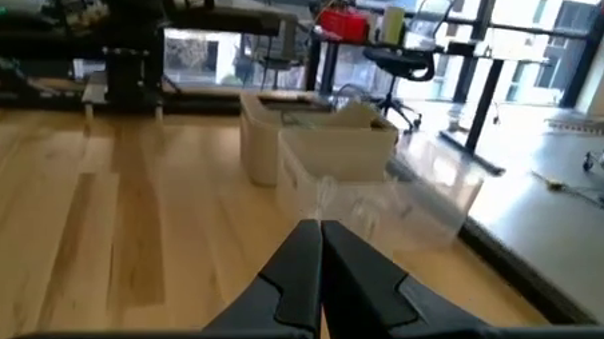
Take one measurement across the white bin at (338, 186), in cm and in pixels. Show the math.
Actual size ≈ 20.2 cm
Edges: (277, 188), (474, 196)
Apparent size = √((474 − 277)² + (196 − 188)²) = 197 px
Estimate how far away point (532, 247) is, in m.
2.14
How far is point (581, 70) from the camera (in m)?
4.50
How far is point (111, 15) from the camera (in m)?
0.50
